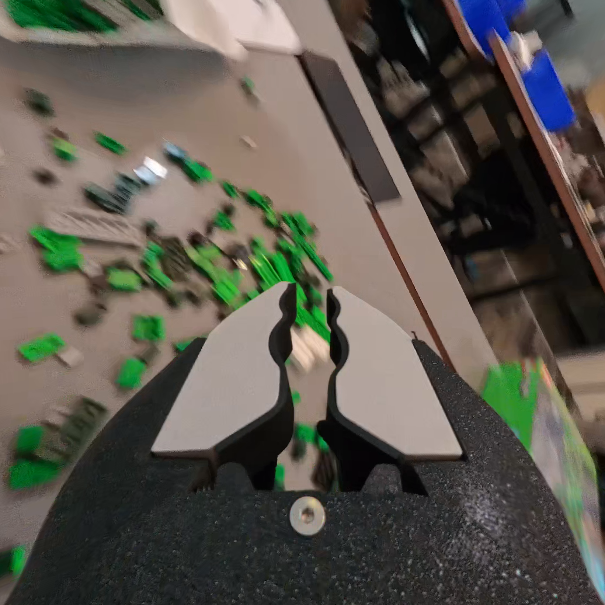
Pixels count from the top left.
Along the viewing direction, how far away is the spot at pixel (x=116, y=248), in centimetres? Answer: 20.3
how much deeper in the frame is the spot at pixel (x=363, y=21) than the spot at pixel (x=600, y=267)
(in centimetres) Answer: 132.4
For my depth test, please say which of the spot at pixel (x=406, y=357) and the spot at pixel (x=64, y=133) is the farther object. Answer: spot at pixel (x=64, y=133)
